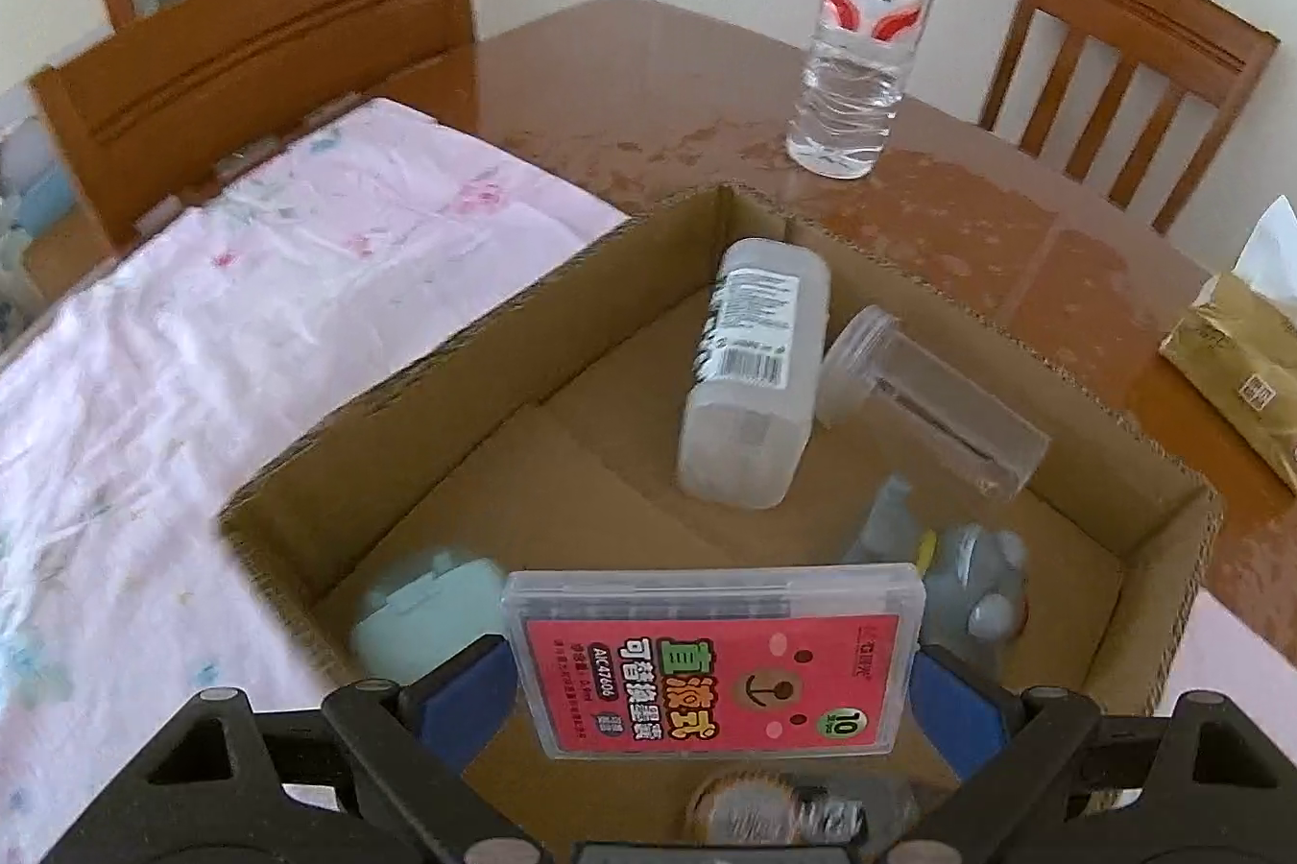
Which side of the grey toy near 971,569 needs a block so the white bottle near 747,426 can't slide sideways into it, right or left, from the camera's view?
left
In a mirrored copy of this image, which would be further right, the white bottle near 747,426 or the grey toy near 971,569?
the white bottle
Scanning the photo from top to bottom, do you reach the white bottle near 747,426 after the grey toy near 971,569?
no
